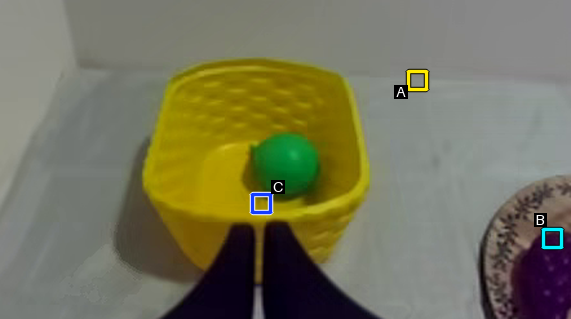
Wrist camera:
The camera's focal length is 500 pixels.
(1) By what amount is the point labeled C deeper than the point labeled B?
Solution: 9.4 centimeters.
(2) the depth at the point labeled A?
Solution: 73.6 centimeters.
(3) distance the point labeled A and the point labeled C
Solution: 34.3 centimeters.
